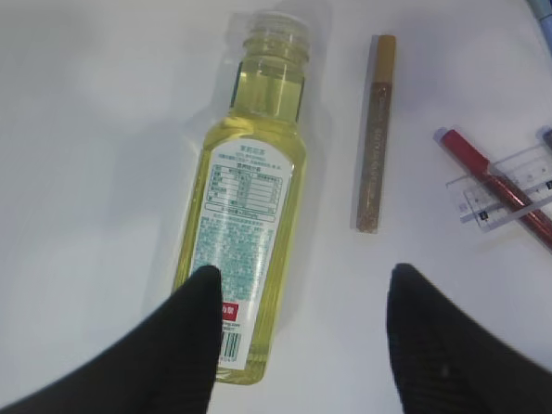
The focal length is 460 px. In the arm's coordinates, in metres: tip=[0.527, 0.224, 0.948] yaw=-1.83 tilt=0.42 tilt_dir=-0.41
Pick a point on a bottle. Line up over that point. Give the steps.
Bottle: at (248, 211)
Spot straight below the gripper: (286, 245)
Gap right in the picture ≈ -0.020 m
Gap up in the picture ≈ 0.018 m
Picture right, in the arm's axes = (cos(yaw), sin(yaw)) = (cos(-1.83), sin(-1.83)) = (-0.256, -0.967)
Picture up, in the arm's axes = (-sin(yaw), cos(yaw)) = (0.967, -0.256)
Move = gap right × picture right + gap up × picture up = -0.020 × (-0.256, -0.967) + 0.018 × (0.967, -0.256) = (0.023, 0.015) m
New position = tip + move = (0.527, 0.224) + (0.023, 0.015) = (0.550, 0.239) m
Distance to move = √(0.023² + 0.015²) = 0.027 m
Lined up already (within 0.02 m)? 0.027 ≥ 0.02, so no
